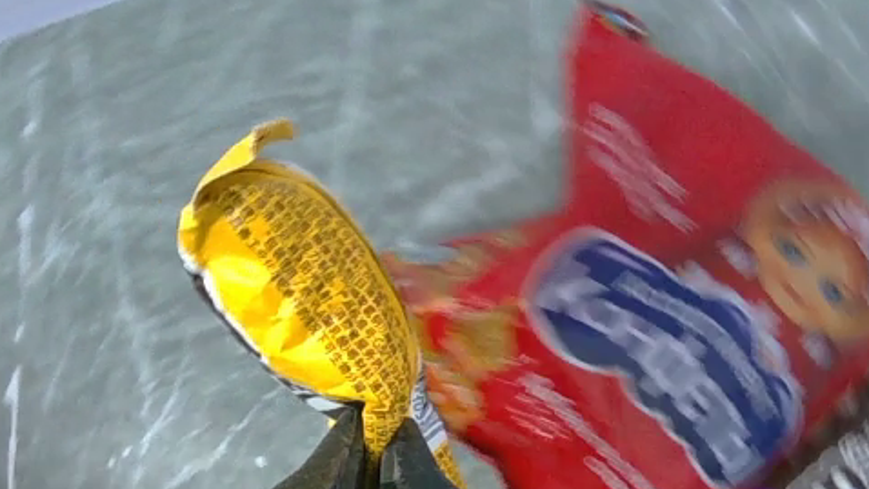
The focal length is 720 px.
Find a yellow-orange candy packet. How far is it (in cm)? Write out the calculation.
Position in the image: (299, 291)
Endpoints: (265, 367), (391, 284)
Size in pixels = √((391 − 265)² + (367 − 284)²) = 151 px
Real size ≈ 2.7 cm
Depth = focal length × real size ÷ size in pixels = 720 × 2.7 ÷ 151 = 12.9 cm
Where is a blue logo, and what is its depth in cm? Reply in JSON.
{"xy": [686, 359], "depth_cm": 25.8}
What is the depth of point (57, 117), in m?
0.504
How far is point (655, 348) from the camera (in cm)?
25.7
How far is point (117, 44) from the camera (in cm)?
51.0
